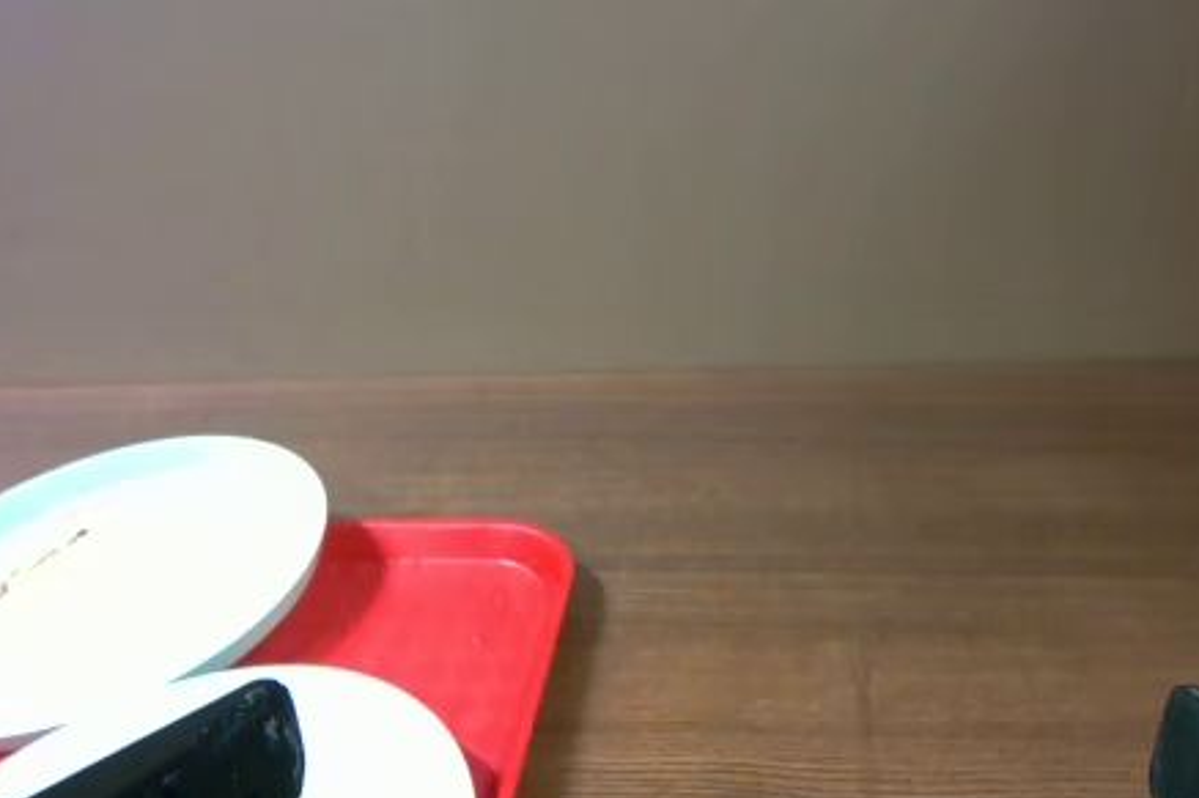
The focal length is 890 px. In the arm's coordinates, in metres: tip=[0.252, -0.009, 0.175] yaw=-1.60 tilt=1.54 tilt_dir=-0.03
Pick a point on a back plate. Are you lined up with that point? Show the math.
Back plate: at (91, 582)
Spot straight below the gripper: below the image
Gap right in the image ≈ -0.297 m
Gap up in the image ≈ 0.255 m
Image right, in the arm's axes = (cos(yaw), sin(yaw)) = (cos(-1.60), sin(-1.60)) = (-0.029, -1.000)
Image up, in the arm's axes = (-sin(yaw), cos(yaw)) = (1.000, -0.029)
Move = gap right × image right + gap up × image up = -0.297 × (-0.029, -1.000) + 0.255 × (1.000, -0.029) = (0.264, 0.290) m
Target = tip + move = (0.252, -0.009) + (0.264, 0.290) = (0.516, 0.281) m
Length of the move = √(0.264² + 0.290²) = 0.392 m
Lined up (within 0.02 m)? 0.392 ≥ 0.02, so no
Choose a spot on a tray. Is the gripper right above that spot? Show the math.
Tray: at (476, 593)
Spot straight below the gripper: below the image
Gap right in the image ≈ -0.118 m
Gap up in the image ≈ 0.253 m
Image right, in the arm's axes = (cos(yaw), sin(yaw)) = (cos(-1.60), sin(-1.60)) = (-0.029, -1.000)
Image up, in the arm's axes = (-sin(yaw), cos(yaw)) = (1.000, -0.029)
Move = gap right × image right + gap up × image up = -0.118 × (-0.029, -1.000) + 0.253 × (1.000, -0.029) = (0.256, 0.111) m
Target = tip + move = (0.252, -0.009) + (0.256, 0.111) = (0.508, 0.102) m
Length of the move = √(0.256² + 0.111²) = 0.279 m
Lined up (within 0.02 m)? 0.279 ≥ 0.02, so no
